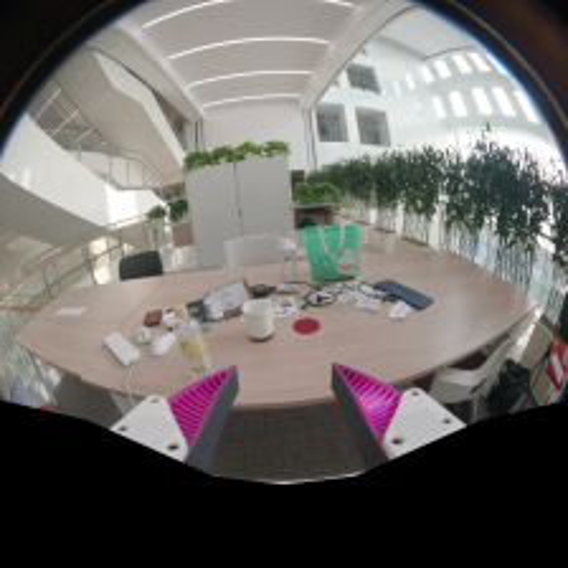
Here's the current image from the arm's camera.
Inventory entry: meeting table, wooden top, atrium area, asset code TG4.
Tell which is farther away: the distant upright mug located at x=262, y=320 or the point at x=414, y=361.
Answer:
the distant upright mug located at x=262, y=320
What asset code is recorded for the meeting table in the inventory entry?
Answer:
The recorded asset code is TG4.
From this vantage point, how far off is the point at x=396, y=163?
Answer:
roughly 9.6 feet
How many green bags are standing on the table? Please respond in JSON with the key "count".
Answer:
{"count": 1}
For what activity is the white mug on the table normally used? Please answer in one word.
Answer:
Drinking
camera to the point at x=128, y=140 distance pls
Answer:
roughly 12.8 feet
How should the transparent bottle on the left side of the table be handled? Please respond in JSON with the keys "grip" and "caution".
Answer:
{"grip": "Hold it gently around the body and keep it upright", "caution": "Avoid squeezing it or knocking it over near the electronics"}
